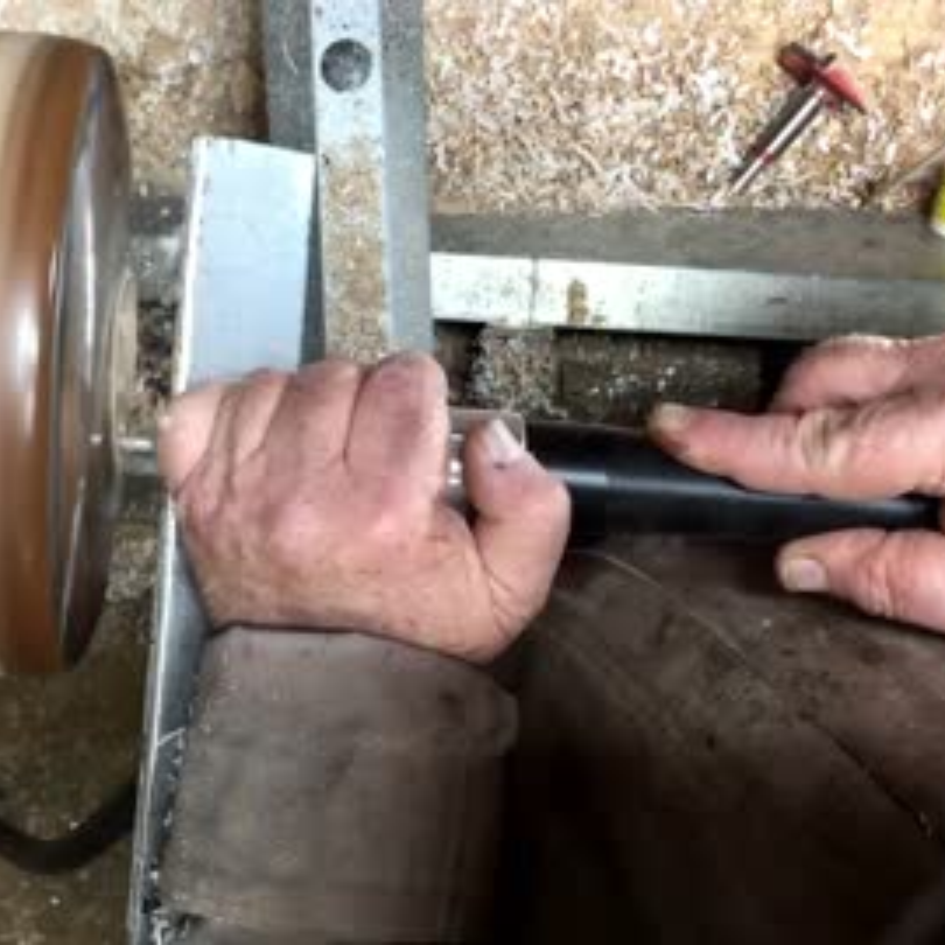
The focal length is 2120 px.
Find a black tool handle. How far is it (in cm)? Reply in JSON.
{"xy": [691, 495], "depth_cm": 63.8}
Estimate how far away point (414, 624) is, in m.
0.656
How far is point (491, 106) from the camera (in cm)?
84.2
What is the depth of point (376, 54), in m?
0.709
